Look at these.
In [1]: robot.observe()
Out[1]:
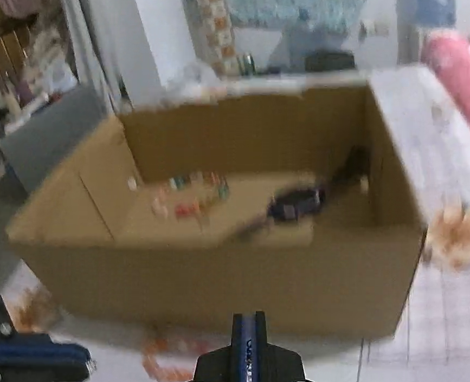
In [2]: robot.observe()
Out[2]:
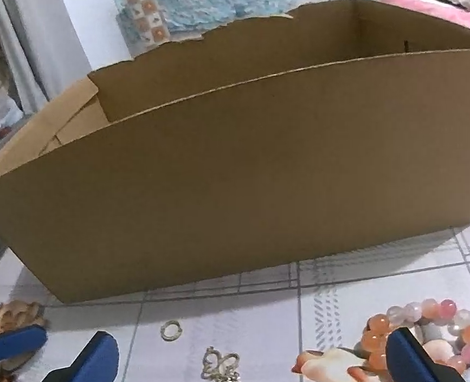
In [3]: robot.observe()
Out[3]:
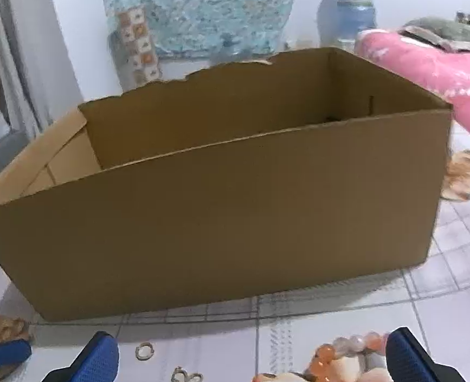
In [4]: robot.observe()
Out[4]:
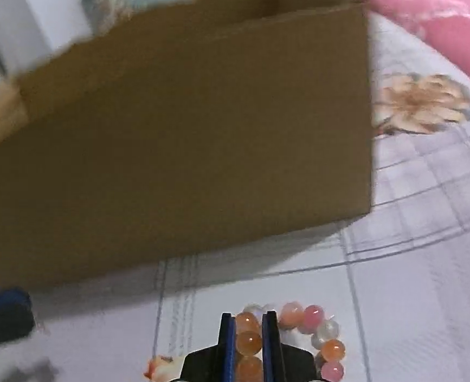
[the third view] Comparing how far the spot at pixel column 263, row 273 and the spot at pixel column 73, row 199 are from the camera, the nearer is the spot at pixel column 73, row 199.
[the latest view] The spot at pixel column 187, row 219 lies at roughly 16.4 centimeters from the camera.
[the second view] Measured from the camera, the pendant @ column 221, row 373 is 14.7 centimeters away.
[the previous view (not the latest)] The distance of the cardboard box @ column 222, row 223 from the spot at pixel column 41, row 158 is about 20.1 centimeters.
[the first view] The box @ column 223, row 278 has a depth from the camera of 18.2 centimeters.
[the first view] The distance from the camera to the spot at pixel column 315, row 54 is 179.4 centimeters.
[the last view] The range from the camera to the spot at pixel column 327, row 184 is 15.5 centimeters.
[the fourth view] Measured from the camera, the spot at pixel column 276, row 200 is 16.0 centimeters away.
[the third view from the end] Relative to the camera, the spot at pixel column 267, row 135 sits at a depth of 13.6 centimeters.
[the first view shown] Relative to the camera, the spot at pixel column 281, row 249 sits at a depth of 15.4 centimeters.
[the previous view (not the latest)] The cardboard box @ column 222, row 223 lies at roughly 17.5 centimeters from the camera.
